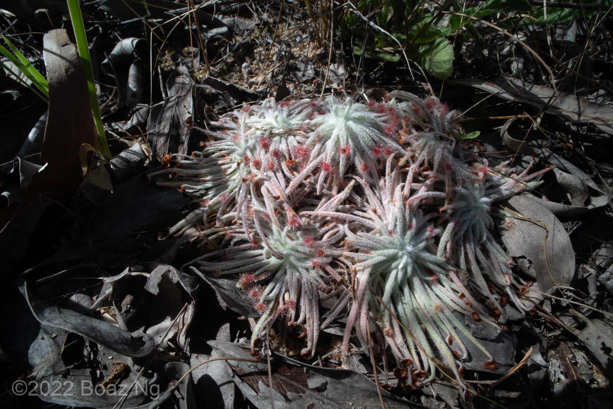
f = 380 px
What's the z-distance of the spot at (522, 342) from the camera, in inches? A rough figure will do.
Approx. 8 inches
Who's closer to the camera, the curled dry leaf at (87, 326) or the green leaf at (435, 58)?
The curled dry leaf
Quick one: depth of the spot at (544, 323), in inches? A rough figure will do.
Approx. 8 inches
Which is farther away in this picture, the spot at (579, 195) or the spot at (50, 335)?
The spot at (579, 195)
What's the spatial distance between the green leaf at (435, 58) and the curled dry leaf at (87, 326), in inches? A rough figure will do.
Approx. 10 inches
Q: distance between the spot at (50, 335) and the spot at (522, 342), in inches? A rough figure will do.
Approx. 10 inches
